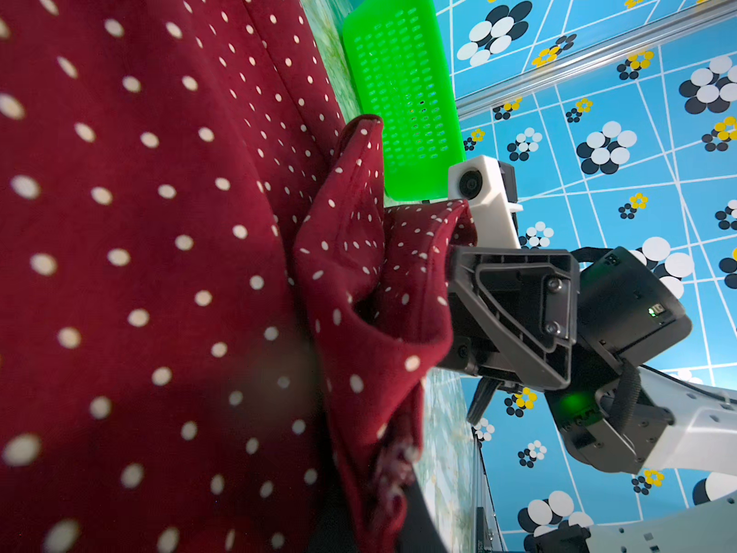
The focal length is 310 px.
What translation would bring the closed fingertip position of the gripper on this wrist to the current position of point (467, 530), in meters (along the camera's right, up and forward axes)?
(0.126, -0.255, 0.311)

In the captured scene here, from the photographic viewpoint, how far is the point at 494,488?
67.1 cm

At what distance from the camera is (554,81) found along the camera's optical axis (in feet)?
2.437

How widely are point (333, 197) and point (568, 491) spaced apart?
778mm

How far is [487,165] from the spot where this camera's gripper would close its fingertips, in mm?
190

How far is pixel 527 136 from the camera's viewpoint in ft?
2.467

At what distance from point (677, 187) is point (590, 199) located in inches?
6.14

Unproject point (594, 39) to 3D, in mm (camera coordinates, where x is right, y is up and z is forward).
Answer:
(513, 505, 681)

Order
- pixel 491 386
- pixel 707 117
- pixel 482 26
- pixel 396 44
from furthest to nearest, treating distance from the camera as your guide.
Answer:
pixel 707 117, pixel 482 26, pixel 396 44, pixel 491 386

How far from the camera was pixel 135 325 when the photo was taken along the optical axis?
0.063 meters

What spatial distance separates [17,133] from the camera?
0.051 m

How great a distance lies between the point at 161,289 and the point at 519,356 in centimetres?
13.9

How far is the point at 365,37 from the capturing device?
31.6cm

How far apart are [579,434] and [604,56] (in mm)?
853

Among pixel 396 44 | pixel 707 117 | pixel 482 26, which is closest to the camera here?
pixel 396 44

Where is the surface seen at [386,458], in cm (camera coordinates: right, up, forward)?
(0.4, -3.9, 7.3)

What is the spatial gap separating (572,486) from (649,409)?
51.7 centimetres

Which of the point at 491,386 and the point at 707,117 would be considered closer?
the point at 491,386

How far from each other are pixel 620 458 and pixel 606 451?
0.45 inches

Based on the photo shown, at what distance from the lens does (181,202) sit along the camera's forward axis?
71 mm

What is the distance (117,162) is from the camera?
62 millimetres

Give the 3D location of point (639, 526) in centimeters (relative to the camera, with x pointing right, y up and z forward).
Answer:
(30.9, -26.7, 36.8)

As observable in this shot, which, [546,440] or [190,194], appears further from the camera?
[546,440]

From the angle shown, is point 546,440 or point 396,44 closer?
point 396,44

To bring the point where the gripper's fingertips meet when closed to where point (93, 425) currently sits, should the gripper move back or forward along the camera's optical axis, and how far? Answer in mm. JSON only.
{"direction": "back", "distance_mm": 40}

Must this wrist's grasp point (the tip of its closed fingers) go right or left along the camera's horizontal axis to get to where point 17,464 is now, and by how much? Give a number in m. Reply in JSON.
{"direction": "left", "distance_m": 0.054}

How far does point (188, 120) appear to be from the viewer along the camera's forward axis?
0.074m
